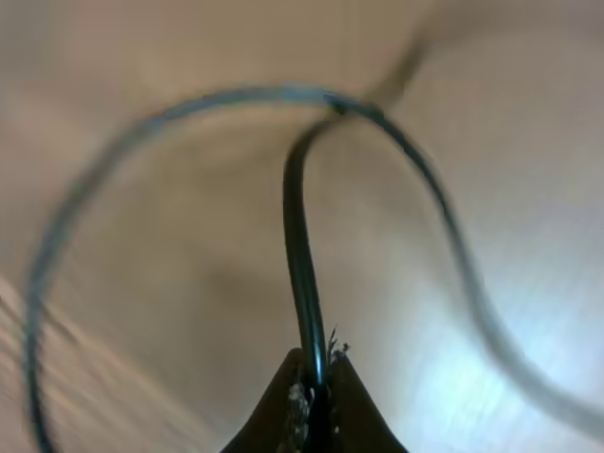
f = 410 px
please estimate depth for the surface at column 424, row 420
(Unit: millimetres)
Roughly 197 millimetres.
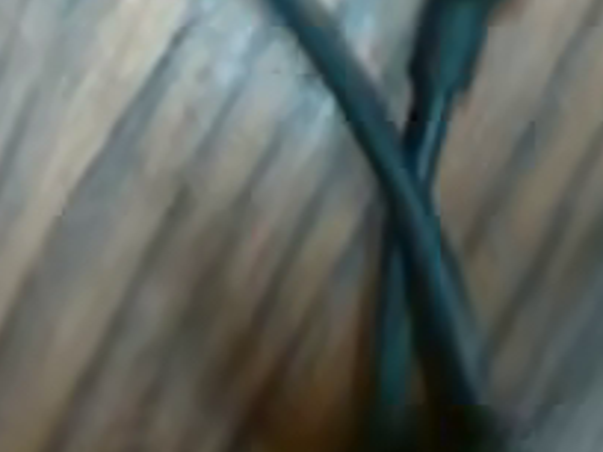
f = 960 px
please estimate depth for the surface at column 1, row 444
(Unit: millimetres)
Roughly 106 millimetres.
